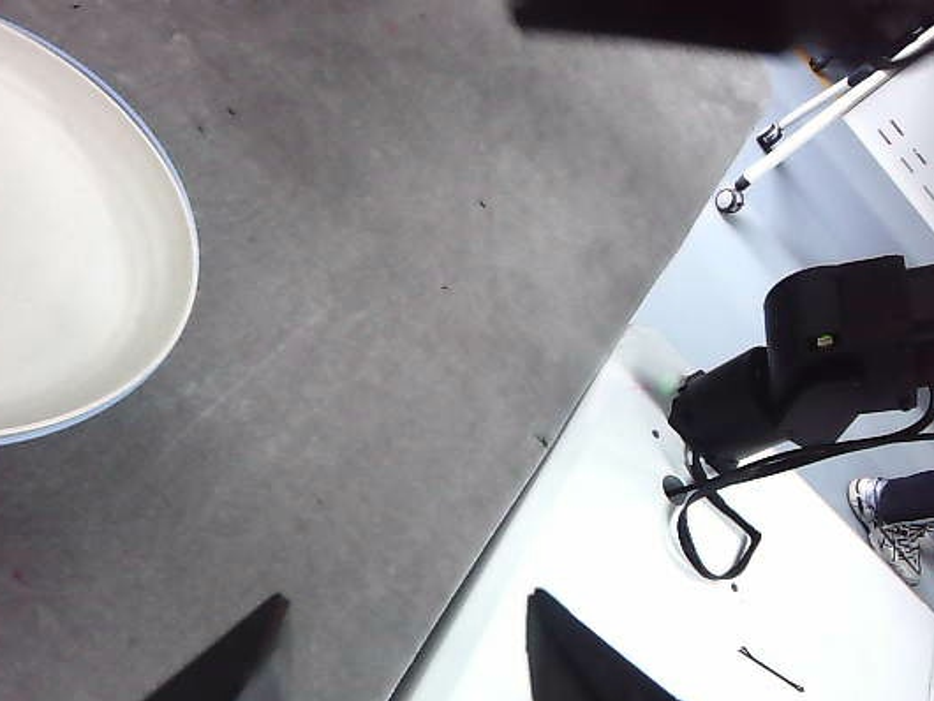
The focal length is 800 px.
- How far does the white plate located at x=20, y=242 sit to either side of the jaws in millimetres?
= 152 to the left
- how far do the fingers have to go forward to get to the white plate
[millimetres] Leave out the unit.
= 211
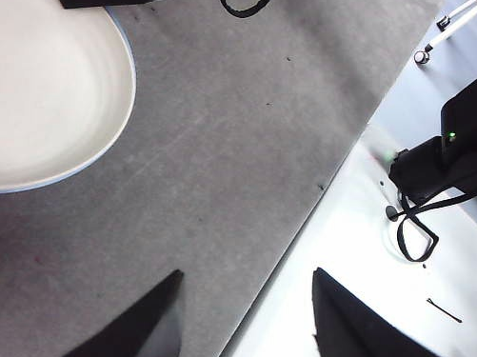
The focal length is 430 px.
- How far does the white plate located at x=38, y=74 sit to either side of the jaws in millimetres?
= 151 to the left
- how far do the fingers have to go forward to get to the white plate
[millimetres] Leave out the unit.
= 208
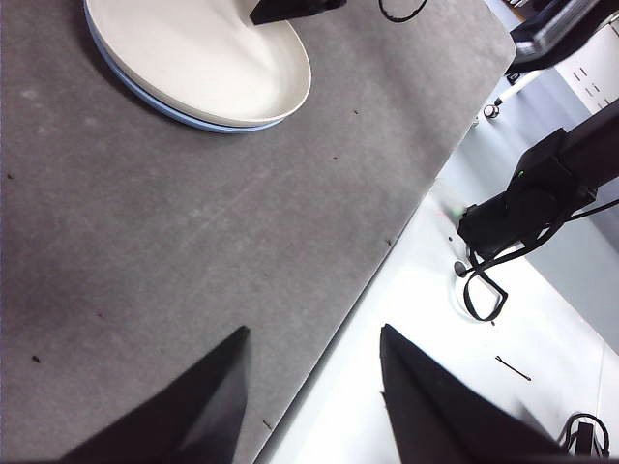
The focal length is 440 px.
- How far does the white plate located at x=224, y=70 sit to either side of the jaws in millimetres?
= 89 to the left
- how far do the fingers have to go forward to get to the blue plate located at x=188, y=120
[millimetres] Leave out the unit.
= 270
